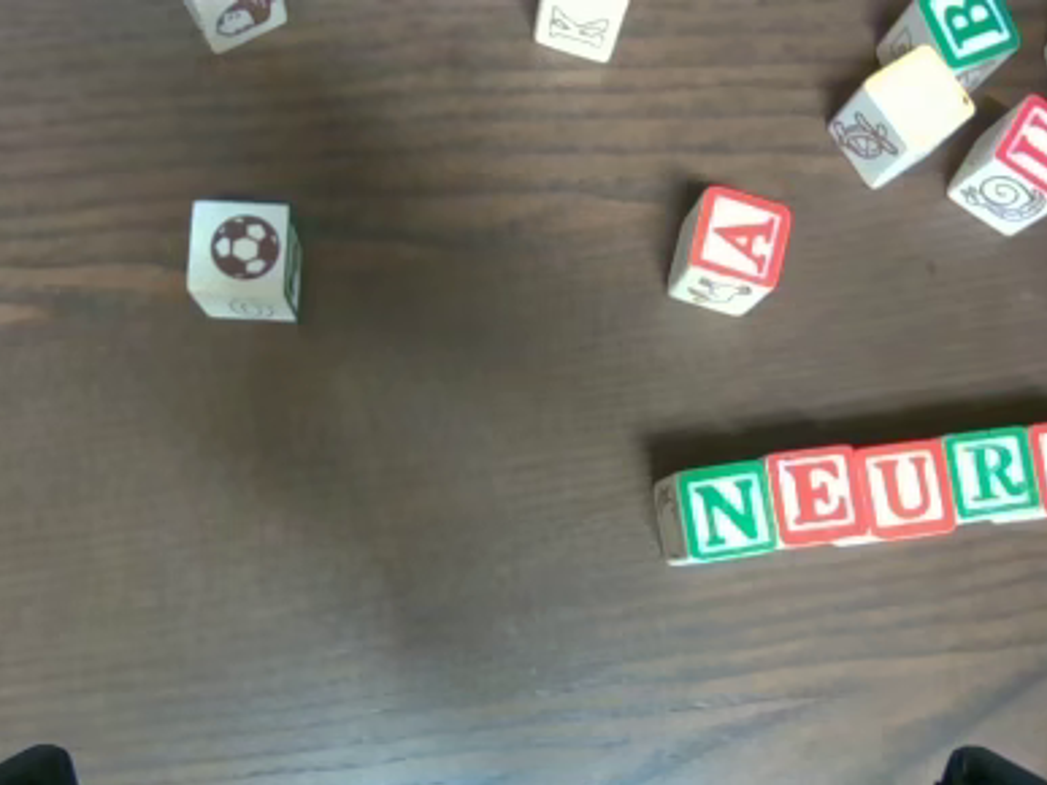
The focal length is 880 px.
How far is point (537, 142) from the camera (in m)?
0.32
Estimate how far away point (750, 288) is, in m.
0.29
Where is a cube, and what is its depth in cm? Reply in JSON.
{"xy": [910, 106], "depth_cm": 29.5}
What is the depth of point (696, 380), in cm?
31.2
